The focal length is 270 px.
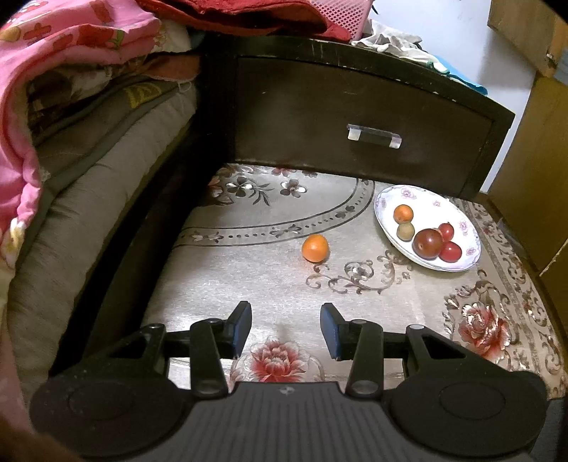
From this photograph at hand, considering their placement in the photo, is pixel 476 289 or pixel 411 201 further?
pixel 411 201

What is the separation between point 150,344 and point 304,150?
15.80 inches

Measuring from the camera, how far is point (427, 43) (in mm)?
520

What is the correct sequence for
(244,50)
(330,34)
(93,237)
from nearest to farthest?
(93,237) < (244,50) < (330,34)

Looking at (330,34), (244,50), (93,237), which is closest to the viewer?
(93,237)

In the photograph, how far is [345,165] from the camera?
434mm

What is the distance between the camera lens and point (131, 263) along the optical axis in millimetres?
221

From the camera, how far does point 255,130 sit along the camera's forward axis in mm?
396

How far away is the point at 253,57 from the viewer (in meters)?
0.306

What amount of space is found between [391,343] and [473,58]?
37.41 inches

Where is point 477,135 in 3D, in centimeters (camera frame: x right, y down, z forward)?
(34.8, -20.0, 35.3)

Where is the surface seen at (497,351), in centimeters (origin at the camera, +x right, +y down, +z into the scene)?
(26.9, 13.3, 23.4)

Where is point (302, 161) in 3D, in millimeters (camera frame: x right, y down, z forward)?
(29, -144, 434)

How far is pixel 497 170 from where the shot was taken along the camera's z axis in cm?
78.8

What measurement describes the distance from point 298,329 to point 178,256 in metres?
0.161

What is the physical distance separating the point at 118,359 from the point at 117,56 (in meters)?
0.233

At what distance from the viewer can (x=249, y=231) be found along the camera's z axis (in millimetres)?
338

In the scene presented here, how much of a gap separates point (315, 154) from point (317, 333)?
0.296 metres

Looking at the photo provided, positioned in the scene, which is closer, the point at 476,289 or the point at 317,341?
the point at 317,341

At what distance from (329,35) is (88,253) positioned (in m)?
0.475

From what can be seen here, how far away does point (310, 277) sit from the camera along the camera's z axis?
299 millimetres

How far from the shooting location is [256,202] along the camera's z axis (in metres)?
0.381

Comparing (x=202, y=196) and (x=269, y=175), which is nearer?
(x=202, y=196)
